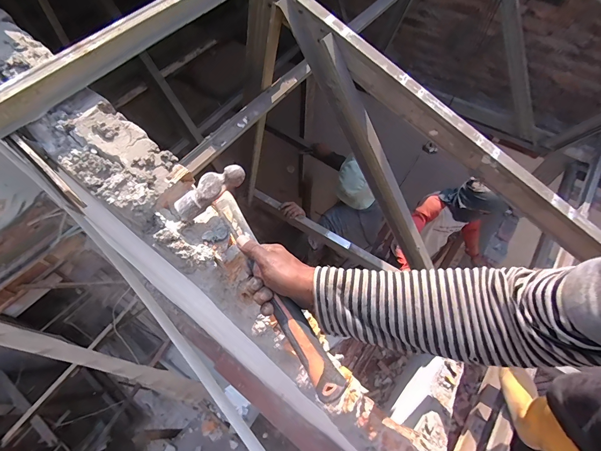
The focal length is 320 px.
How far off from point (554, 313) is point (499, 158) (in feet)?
1.792

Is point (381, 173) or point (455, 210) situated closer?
point (381, 173)

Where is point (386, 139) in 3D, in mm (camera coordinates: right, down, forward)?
(425, -425, 1556)

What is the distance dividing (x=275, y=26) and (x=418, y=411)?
1.587m

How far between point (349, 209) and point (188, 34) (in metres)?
1.532

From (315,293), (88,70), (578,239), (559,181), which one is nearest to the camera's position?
(315,293)

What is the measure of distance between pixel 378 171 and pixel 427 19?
5.497 feet

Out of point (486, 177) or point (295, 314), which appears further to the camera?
point (486, 177)

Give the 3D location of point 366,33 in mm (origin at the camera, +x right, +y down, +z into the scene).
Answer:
(455, -1320, 2166)

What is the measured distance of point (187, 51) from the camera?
6.572ft

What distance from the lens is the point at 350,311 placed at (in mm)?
396

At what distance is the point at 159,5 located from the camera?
56.3cm

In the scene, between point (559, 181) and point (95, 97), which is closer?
point (95, 97)

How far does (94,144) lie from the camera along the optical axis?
506mm

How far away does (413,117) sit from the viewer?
30.08 inches

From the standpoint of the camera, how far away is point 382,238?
1.729 meters

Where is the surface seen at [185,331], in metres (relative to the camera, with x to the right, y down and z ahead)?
(-0.780, 0.718, 2.147)

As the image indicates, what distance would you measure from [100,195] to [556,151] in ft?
7.608

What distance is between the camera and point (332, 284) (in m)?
0.394

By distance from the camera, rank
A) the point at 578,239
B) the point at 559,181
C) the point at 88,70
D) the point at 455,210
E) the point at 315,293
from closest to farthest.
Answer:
the point at 315,293, the point at 88,70, the point at 578,239, the point at 455,210, the point at 559,181

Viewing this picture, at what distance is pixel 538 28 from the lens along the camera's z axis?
1.813 m

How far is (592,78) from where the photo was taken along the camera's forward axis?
1.755 meters

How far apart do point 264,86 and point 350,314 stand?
0.770 meters
